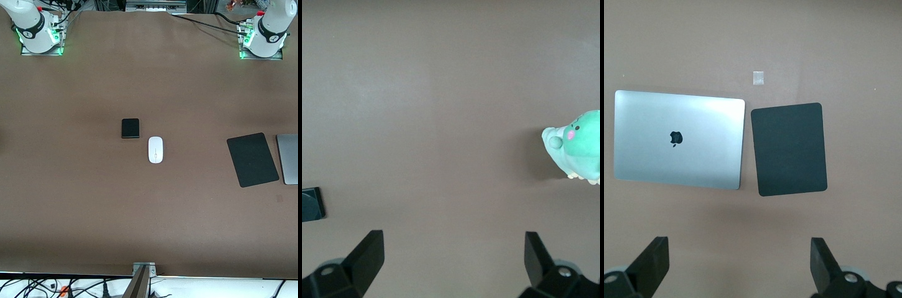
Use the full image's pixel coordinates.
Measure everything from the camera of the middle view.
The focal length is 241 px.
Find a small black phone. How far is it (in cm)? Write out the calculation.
Pixel: (306, 204)
Opposite edges: (302, 189), (310, 220)
Apparent size = √((310 − 302)² + (220 − 189)²) = 32 px
Real size ≈ 8.4 cm
Depth = focal length × real size / apparent size = 241 × 8.4 / 32 = 63.3 cm
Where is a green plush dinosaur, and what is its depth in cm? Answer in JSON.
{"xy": [586, 146], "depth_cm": 40.7}
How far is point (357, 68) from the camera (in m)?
0.566
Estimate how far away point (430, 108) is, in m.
0.576
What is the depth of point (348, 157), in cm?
60.0
